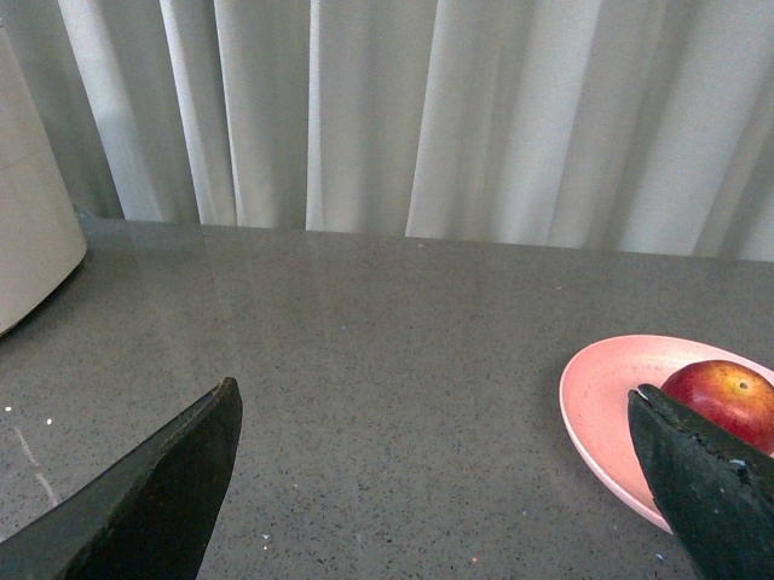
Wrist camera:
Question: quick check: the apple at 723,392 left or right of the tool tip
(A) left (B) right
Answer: B

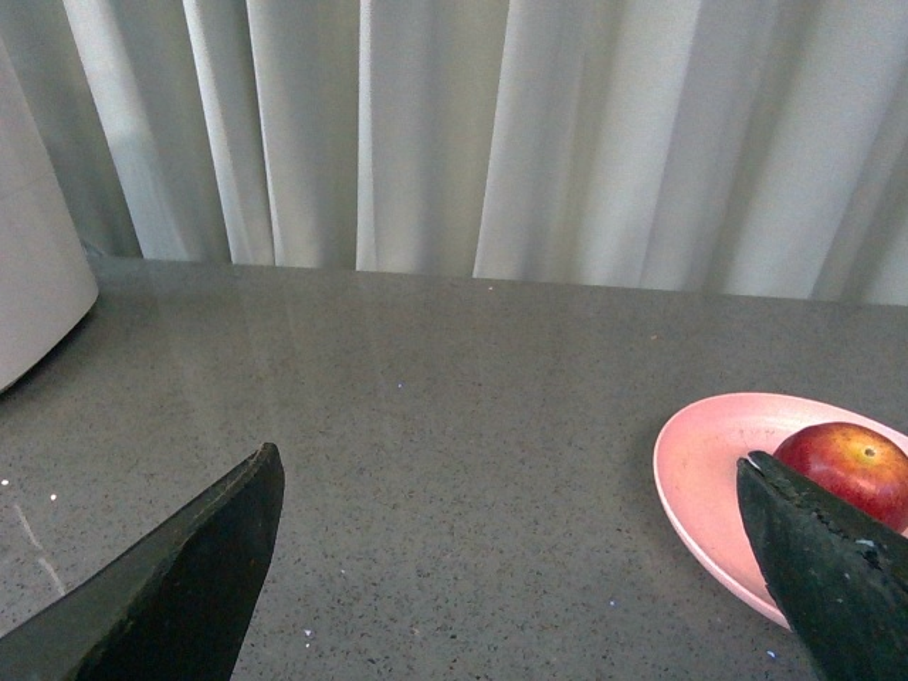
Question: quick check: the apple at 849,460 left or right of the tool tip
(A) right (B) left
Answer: A

